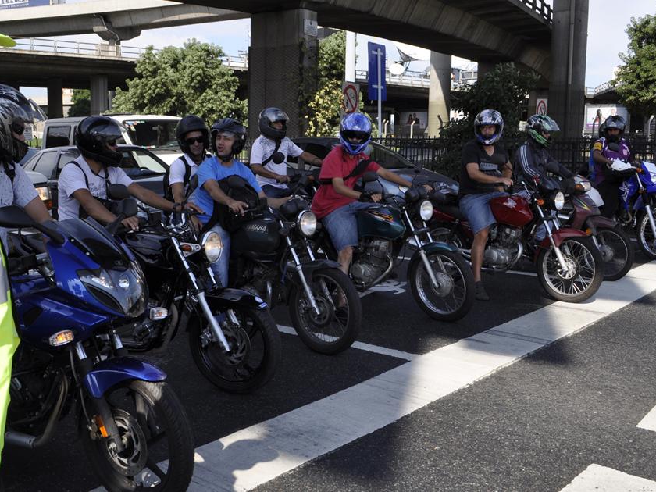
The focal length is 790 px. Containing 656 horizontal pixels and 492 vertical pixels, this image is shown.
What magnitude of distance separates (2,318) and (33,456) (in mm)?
2865

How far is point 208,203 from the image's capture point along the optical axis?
6047 millimetres

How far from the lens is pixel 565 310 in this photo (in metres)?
7.42

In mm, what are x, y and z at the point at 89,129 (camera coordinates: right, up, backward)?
(-1658, 812, -5400)

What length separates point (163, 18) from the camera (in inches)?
1842

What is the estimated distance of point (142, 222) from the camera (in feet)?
15.7

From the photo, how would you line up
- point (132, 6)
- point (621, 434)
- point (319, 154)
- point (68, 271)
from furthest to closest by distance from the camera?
1. point (132, 6)
2. point (319, 154)
3. point (621, 434)
4. point (68, 271)

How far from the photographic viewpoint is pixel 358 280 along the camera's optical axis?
678 centimetres

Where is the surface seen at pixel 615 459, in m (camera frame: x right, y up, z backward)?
(1.46, -1.08, -4.06)

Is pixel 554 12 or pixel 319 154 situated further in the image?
pixel 554 12

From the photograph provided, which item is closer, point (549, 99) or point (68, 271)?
point (68, 271)

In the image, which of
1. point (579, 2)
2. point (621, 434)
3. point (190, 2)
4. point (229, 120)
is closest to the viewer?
point (621, 434)

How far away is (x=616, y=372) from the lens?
554 centimetres

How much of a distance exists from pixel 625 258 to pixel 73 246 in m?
6.89

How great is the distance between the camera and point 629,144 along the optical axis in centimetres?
1162

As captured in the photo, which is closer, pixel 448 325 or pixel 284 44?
pixel 448 325

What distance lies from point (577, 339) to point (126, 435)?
428 centimetres

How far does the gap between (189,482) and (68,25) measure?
189ft

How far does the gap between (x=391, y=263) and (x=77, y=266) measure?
402cm

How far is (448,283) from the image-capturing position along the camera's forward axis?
6776mm

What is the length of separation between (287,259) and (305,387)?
1.17 m

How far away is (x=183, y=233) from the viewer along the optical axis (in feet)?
15.5

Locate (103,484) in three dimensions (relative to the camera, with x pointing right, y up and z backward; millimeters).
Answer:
(-983, -1044, -3403)
